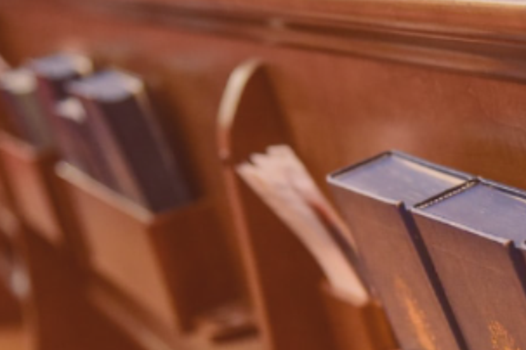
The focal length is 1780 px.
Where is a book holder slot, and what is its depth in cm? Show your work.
Pixel: (151, 250)
Endpoints: (56, 174), (231, 302)
Span in the image = sqrt((231 - 56)**2 + (302 - 174)**2) = 217 px
Physical span ~ 23.7 cm
Depth = focal length * physical span / span in the image = 1780 * 23.7 / 217 = 194.4 cm
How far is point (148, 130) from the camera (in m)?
1.894
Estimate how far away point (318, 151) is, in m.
1.524
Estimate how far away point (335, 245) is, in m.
1.446
